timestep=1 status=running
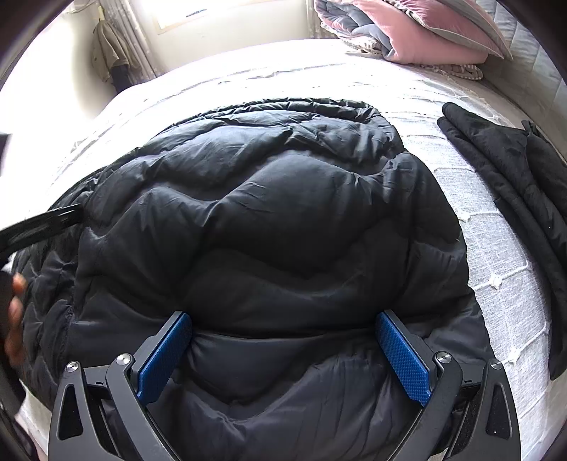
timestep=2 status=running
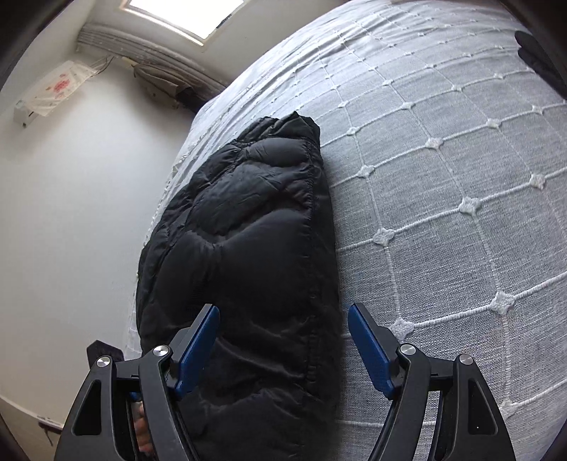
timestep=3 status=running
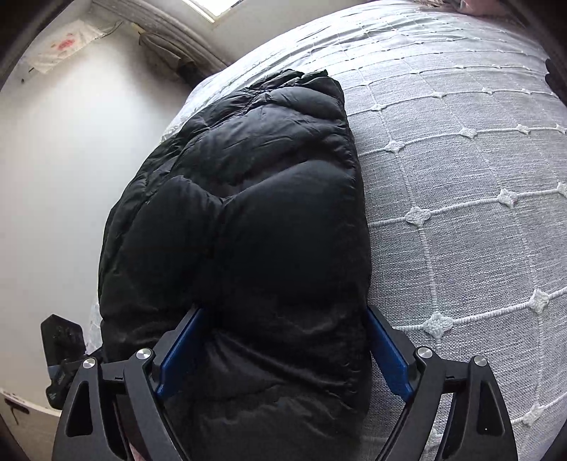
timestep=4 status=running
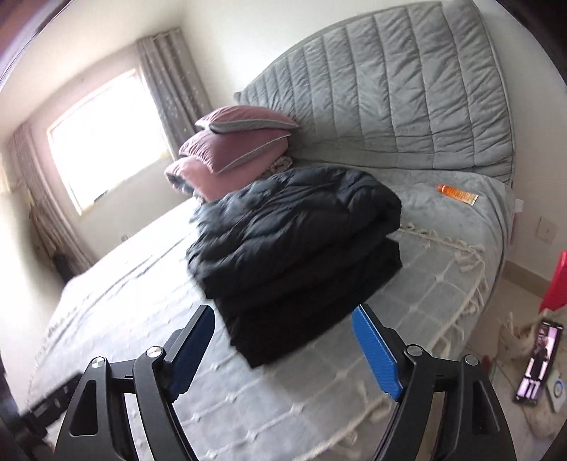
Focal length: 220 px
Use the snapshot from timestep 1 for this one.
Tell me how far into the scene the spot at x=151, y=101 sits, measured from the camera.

19.8 inches or so.

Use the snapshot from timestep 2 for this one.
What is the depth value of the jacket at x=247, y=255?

Somewhere near 7.0 inches.

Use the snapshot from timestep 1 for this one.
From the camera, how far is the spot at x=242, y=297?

3.7 inches or so.

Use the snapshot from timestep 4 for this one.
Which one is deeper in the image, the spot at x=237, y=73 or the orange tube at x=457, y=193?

The spot at x=237, y=73 is further.

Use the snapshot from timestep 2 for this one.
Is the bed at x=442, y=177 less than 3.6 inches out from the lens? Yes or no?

No

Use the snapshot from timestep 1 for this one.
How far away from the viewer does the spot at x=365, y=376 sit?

Somewhere near 3.4 inches.

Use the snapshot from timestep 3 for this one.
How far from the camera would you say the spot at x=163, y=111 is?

I'd say 63.5 inches.

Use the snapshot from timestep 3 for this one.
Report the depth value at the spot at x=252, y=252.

It's about 4.0 inches away.

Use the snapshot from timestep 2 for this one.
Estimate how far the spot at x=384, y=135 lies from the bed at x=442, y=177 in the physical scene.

Looks like 4.1 inches.

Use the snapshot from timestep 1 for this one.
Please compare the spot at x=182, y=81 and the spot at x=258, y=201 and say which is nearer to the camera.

It looks like the spot at x=258, y=201 is nearer.

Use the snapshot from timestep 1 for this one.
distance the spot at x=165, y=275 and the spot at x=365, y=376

approx 4.3 inches

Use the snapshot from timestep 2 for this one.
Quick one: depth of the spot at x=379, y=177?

The spot at x=379, y=177 sits about 9.0 inches away.

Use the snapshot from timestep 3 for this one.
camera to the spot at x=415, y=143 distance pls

The spot at x=415, y=143 sits about 7.4 inches away.

